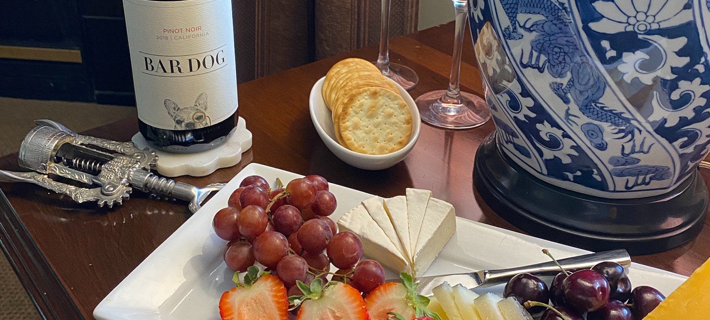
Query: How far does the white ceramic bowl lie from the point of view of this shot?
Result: 0.555 m
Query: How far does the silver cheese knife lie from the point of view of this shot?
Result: 0.467 m
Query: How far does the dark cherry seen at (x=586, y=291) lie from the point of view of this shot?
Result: 0.425 m
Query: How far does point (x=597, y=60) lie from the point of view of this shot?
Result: 0.436 m
